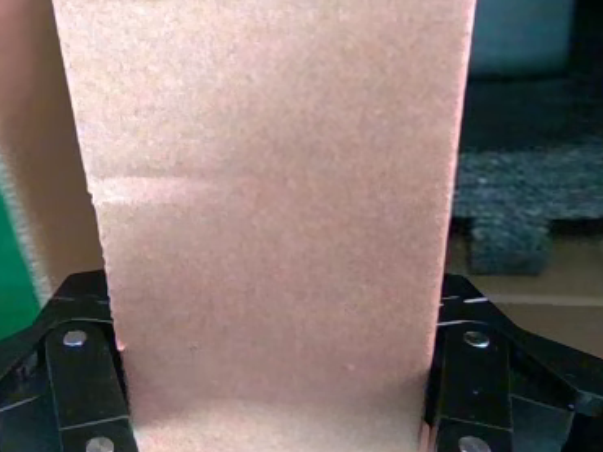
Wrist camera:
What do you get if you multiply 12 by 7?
Multiplying 12 by 7 gives 84.
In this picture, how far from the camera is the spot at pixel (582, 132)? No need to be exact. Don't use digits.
Three hundred seventy-three millimetres
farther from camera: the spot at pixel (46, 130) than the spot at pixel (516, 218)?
No
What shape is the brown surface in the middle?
Roughly rectangular, narrowing towards the bottom
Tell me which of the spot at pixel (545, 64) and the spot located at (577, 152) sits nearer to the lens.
The spot located at (577, 152)
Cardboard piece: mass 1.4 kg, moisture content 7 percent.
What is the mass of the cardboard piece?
1.4 kg
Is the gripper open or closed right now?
Open, around a cardboard piece
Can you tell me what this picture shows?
A close-up of a plain brown cardboard piece between two black gripper fingers, with a blurry background that has dark grey material on the right and a bit of green on the left.
